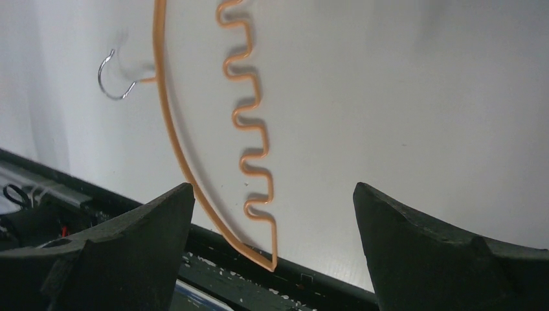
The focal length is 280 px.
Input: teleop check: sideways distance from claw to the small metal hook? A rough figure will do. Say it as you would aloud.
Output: Twenty-one centimetres to the left.
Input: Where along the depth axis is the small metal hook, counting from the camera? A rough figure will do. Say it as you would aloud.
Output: Thirty-five centimetres.
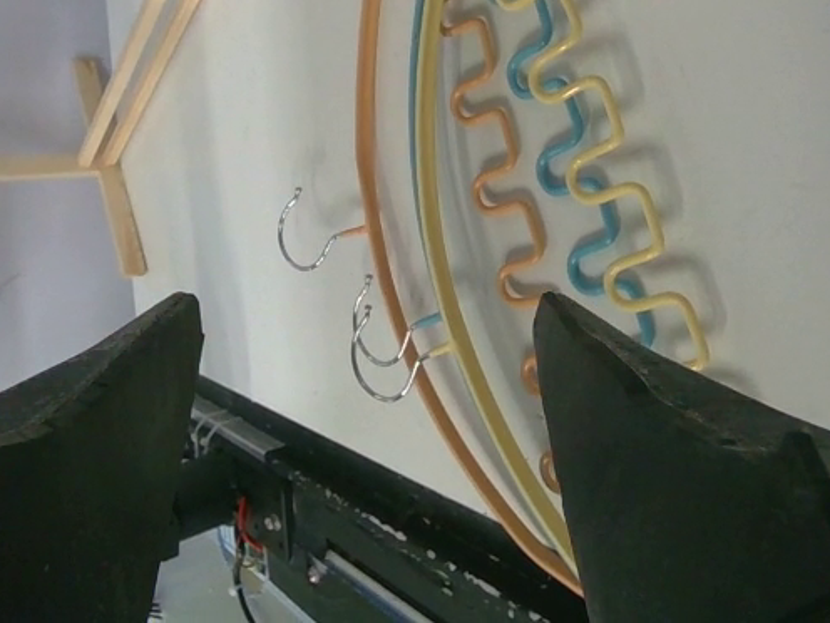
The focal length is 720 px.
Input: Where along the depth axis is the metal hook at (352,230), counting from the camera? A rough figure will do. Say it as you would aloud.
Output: Forty-six centimetres.
